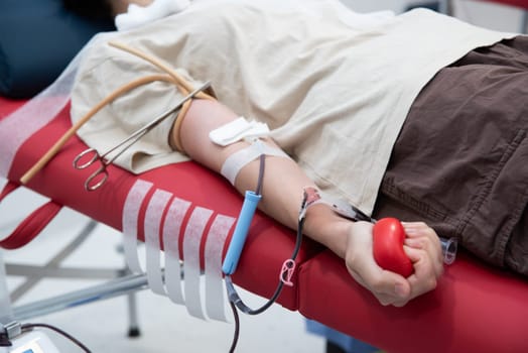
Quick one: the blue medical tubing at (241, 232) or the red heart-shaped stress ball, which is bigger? The blue medical tubing
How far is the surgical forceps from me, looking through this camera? 1.55 m
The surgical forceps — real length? 0.22 m
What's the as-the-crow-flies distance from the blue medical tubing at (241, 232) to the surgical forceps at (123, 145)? 0.29 m
